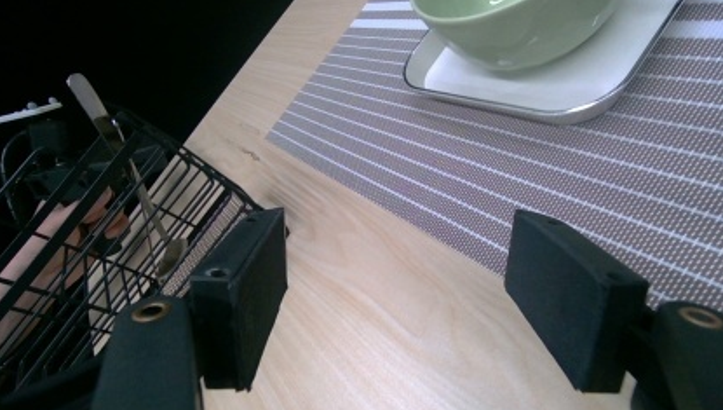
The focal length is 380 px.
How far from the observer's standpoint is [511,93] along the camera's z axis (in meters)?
0.235

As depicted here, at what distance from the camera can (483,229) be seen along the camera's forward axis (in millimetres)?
206

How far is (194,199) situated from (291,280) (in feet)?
0.652

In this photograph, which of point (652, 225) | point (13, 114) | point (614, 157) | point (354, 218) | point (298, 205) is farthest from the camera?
point (13, 114)

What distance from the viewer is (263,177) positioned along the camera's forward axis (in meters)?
0.364

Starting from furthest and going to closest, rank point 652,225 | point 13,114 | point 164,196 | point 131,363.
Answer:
point 164,196 → point 13,114 → point 652,225 → point 131,363

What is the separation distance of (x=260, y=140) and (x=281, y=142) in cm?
4.1

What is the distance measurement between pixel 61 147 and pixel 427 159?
0.362 metres

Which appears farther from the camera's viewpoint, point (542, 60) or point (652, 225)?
point (542, 60)

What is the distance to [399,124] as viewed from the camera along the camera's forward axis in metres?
0.287

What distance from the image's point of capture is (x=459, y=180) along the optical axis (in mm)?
230

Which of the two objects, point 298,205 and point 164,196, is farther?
point 164,196

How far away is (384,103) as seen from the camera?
0.310 m

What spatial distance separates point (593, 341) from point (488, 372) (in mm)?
113

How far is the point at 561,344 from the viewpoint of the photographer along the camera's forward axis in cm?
8.0

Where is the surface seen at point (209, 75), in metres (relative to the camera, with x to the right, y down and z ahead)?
(-0.344, -0.293, 0.856)

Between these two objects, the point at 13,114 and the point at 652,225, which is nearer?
the point at 652,225

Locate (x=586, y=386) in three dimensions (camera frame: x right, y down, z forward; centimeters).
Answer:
(4.4, 3.5, 7.3)

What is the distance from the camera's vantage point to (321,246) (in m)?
0.272

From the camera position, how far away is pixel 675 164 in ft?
0.547

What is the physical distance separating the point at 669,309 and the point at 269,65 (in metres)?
0.502

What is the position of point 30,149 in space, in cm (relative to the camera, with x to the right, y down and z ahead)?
(-32.1, -5.4, 36.3)

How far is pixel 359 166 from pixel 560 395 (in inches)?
7.58
